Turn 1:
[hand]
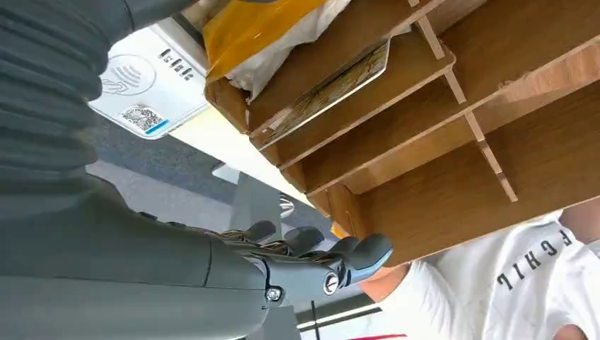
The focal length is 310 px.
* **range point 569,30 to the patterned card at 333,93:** 4.2 inches.
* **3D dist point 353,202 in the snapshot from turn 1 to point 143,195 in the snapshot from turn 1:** 66.9 inches.
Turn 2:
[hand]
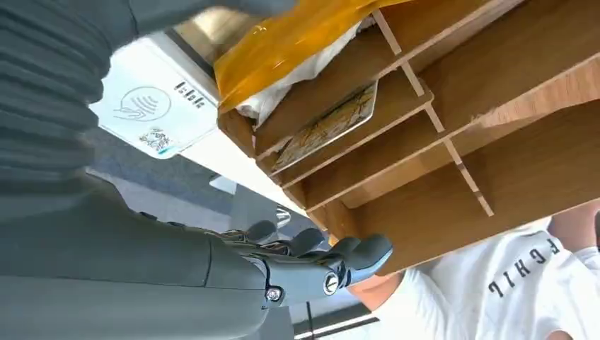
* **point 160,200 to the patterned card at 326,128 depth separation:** 59.9 inches.
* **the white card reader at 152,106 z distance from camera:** 8.4 inches.
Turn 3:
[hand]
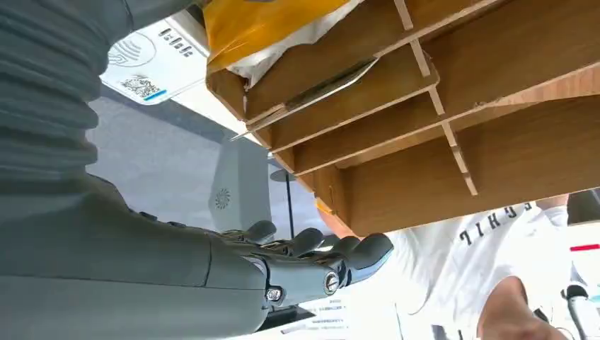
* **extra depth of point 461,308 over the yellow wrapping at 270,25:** 20.5 inches.
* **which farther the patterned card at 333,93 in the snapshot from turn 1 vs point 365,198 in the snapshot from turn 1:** Point 365,198 in the snapshot from turn 1.
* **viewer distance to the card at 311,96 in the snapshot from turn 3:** 6.4 inches.
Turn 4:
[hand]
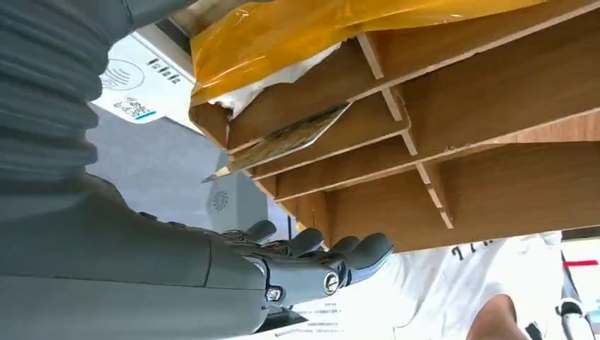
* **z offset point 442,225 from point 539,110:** 3.2 inches.
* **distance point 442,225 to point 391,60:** 5.4 inches.
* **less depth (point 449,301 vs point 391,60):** Point 391,60.
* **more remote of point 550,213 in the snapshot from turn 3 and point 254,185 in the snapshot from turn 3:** Point 254,185 in the snapshot from turn 3.
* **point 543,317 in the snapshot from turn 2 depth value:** 24.3 inches.
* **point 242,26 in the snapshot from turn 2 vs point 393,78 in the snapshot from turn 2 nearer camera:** Point 393,78 in the snapshot from turn 2.
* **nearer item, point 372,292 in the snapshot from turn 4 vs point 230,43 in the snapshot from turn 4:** Point 230,43 in the snapshot from turn 4.
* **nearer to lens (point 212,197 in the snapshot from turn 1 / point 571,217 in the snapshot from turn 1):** Point 571,217 in the snapshot from turn 1.
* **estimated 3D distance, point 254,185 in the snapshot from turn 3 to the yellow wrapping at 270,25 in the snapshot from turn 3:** 49.1 inches.
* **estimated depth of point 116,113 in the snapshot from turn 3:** 60.0 inches.
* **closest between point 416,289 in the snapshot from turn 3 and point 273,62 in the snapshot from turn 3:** Point 273,62 in the snapshot from turn 3.
